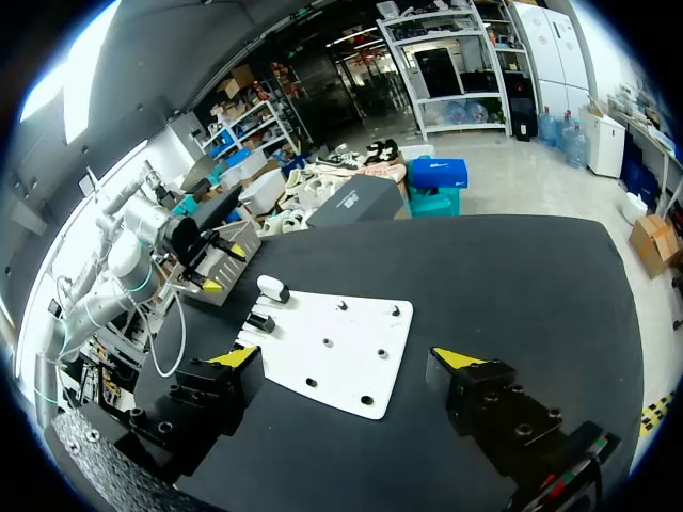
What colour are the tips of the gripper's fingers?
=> Yellow
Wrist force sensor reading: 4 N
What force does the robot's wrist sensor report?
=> 4 N
How far is the surface at <282, 141> from where the picture was taken in metres?
=> The camera is 3.26 meters from the surface at <282, 141>.
How far is the surface at <346, 77> from where the picture was taken in metres?
=> The camera is 3.13 meters from the surface at <346, 77>.
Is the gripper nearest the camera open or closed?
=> It is open
From the camera's viewpoint, is the surface at <274, 164> closer in than the board near <342, 352>? Yes or no?
=> No.
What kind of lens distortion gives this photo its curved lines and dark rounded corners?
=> Fisheye distortion
